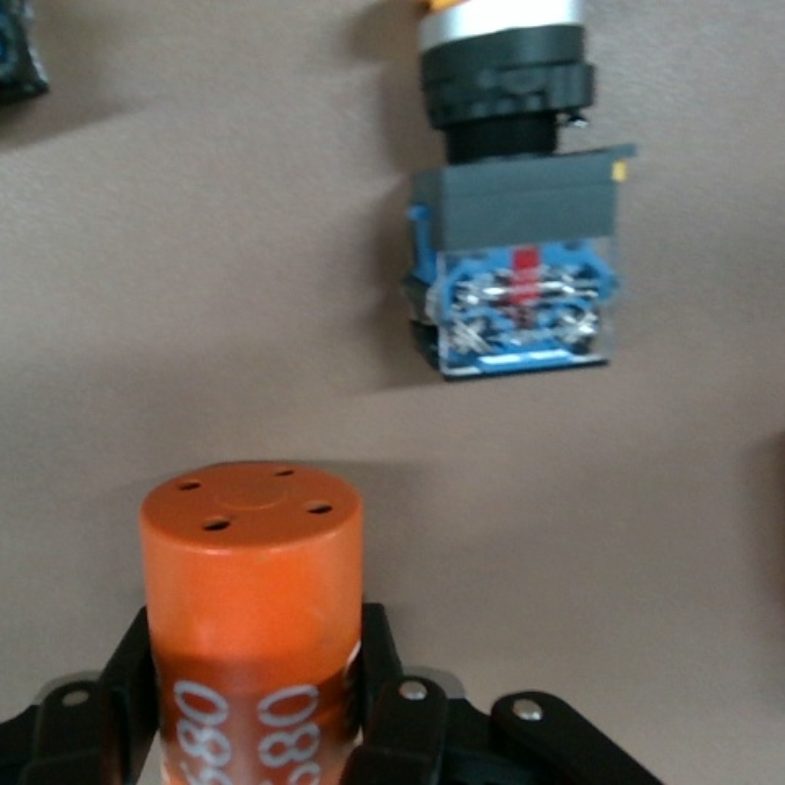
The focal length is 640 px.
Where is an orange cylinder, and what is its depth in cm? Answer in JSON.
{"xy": [252, 547], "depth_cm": 11.1}
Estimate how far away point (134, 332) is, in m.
0.141
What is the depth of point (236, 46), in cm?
12.8
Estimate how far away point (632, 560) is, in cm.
16.1
